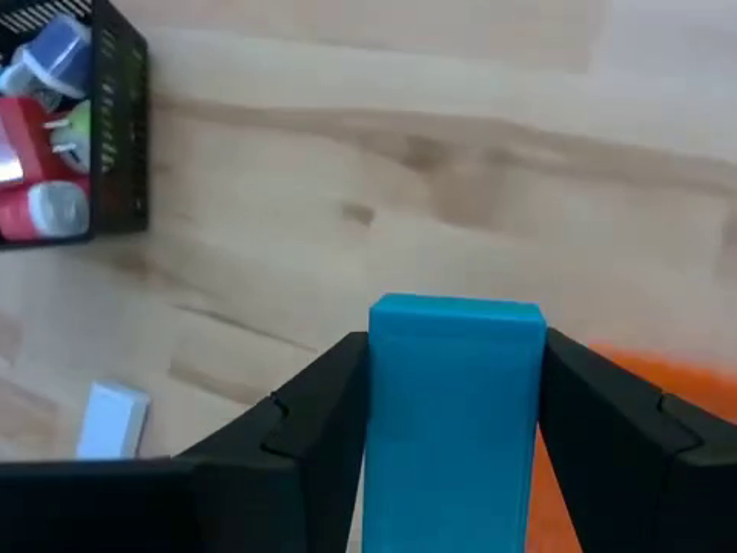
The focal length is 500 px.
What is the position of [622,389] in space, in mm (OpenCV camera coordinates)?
(39, 17, 73)

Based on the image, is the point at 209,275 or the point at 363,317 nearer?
the point at 363,317

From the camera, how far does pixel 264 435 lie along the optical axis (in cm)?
6.5

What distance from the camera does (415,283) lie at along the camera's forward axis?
274 millimetres

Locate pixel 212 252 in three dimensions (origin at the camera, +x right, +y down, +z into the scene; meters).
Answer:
(-0.097, -0.015, 0.324)

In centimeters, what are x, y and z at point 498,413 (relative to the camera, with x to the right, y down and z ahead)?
(2.6, 2.8, 9.9)

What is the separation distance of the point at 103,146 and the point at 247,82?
9.2 centimetres

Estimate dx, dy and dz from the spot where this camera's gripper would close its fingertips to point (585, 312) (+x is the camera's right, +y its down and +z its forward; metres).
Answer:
(0.088, 0.000, 0.133)

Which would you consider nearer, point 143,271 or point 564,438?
point 564,438

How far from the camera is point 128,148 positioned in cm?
32.1

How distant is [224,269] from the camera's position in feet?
1.050

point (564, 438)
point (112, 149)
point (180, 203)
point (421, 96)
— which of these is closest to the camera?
point (564, 438)

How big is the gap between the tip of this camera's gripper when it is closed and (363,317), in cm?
17.8

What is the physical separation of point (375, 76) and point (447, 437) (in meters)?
0.239

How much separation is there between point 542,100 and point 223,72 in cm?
20.2

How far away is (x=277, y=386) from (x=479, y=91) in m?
0.204

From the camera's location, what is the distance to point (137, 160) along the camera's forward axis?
1.088 ft

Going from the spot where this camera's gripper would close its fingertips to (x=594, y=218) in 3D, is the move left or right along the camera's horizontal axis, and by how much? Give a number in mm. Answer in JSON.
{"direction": "right", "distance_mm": 93}

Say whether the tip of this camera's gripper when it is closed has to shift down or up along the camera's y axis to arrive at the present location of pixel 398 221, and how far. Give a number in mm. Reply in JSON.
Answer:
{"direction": "up", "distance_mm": 49}

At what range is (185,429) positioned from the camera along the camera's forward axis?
1.063 feet

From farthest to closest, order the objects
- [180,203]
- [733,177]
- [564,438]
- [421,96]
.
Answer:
[180,203], [421,96], [733,177], [564,438]

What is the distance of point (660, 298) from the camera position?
22.8 cm

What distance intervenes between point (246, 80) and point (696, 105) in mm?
256

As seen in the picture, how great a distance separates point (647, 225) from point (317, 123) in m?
0.192

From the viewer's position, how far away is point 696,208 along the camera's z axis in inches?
8.81

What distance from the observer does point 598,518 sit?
7.3cm

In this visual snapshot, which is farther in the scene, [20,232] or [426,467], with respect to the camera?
[20,232]
